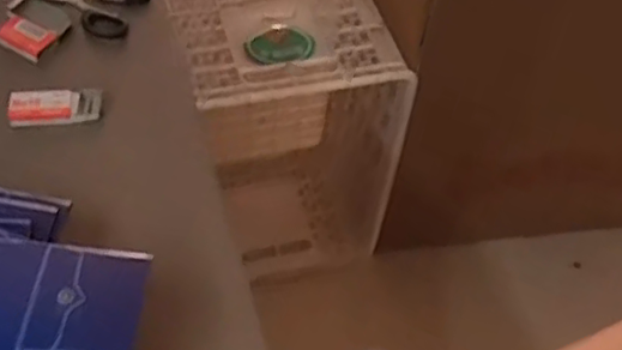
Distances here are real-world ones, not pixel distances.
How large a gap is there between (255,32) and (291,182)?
48.3 cm

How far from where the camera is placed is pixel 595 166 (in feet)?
4.141

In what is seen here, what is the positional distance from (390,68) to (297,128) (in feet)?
1.537

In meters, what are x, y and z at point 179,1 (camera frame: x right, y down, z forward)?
(-0.197, -0.259, 1.152)

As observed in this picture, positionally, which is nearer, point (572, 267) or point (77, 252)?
point (77, 252)

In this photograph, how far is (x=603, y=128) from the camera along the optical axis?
1197 mm

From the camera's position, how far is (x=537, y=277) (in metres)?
1.571

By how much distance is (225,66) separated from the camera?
3.546ft

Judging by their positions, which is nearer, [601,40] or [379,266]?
[601,40]

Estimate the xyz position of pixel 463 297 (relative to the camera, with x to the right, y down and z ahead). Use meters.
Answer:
(0.271, 0.219, 1.375)

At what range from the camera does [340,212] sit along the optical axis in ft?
4.930

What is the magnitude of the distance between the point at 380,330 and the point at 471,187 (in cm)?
29.6

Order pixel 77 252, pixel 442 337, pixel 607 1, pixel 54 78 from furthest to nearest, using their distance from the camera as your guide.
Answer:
1. pixel 442 337
2. pixel 607 1
3. pixel 54 78
4. pixel 77 252

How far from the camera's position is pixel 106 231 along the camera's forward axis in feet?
1.982

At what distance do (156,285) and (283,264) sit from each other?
846 millimetres

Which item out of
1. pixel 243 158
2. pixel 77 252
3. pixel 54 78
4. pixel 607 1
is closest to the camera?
pixel 77 252

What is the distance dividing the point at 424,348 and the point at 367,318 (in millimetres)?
112

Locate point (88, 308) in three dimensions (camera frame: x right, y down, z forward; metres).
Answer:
(-0.145, 0.087, 0.500)

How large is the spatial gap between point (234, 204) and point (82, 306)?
0.987 metres

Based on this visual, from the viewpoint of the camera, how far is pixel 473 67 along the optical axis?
3.673ft

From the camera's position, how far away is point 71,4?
759 millimetres

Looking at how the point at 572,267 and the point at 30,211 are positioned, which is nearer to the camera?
the point at 30,211

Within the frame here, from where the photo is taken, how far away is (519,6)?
3.421 feet
